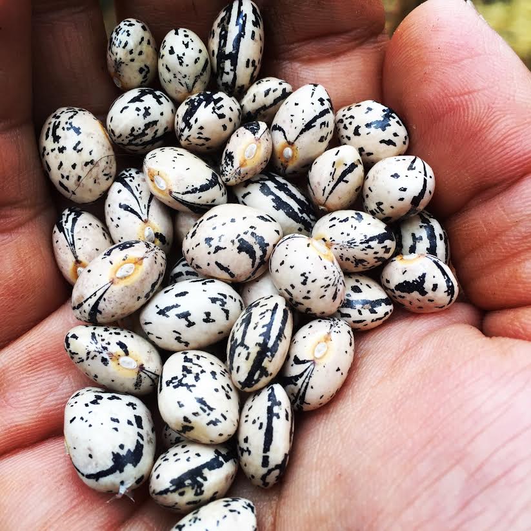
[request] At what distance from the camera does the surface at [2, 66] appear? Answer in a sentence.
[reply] The depth is 0.11 meters.
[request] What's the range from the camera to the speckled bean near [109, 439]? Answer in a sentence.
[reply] I'd say 0.10 meters.
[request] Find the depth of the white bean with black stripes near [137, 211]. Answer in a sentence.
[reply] The camera is 0.12 meters from the white bean with black stripes near [137, 211].
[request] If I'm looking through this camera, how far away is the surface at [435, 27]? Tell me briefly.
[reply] Somewhere near 0.12 meters.
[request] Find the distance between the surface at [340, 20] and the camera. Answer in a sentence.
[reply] The depth is 0.13 meters.
